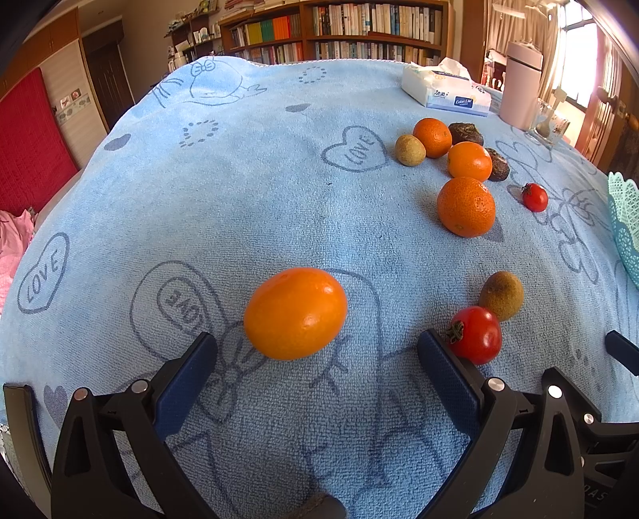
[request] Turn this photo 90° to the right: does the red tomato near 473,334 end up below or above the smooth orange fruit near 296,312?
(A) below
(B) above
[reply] A
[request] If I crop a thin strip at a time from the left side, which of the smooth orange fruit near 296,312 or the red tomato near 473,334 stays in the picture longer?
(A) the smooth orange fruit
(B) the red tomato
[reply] B
